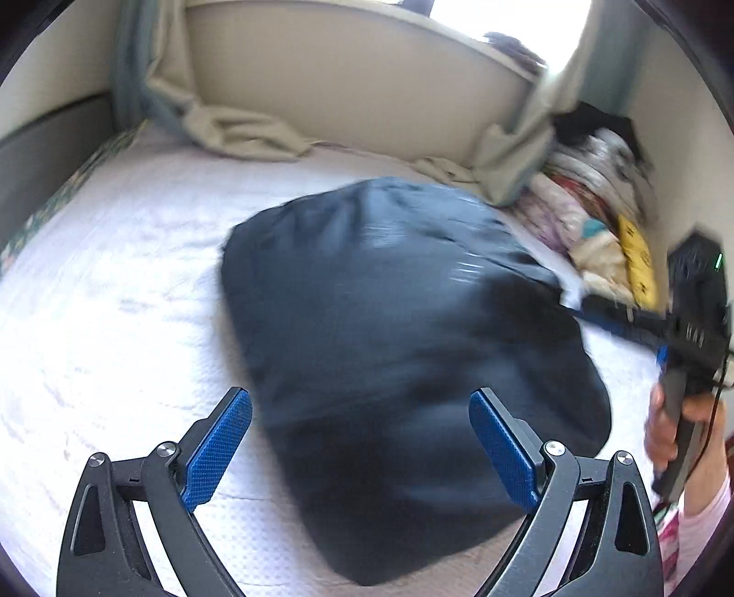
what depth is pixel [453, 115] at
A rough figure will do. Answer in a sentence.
Measured from the camera, pixel [453, 115] is 78 centimeters away.
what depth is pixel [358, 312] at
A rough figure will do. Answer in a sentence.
Measured from the camera, pixel [358, 312] is 17 centimeters away.
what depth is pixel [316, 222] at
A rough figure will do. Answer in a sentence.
Measured from the camera, pixel [316, 222] is 23 centimeters away.
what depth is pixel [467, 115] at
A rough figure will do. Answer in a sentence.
Measured from the camera, pixel [467, 115] is 77 centimeters away.
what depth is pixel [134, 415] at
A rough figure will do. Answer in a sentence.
Measured from the camera, pixel [134, 415] is 18 centimeters away.
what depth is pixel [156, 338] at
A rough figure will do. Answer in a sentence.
Measured from the camera, pixel [156, 338] is 24 centimeters away.
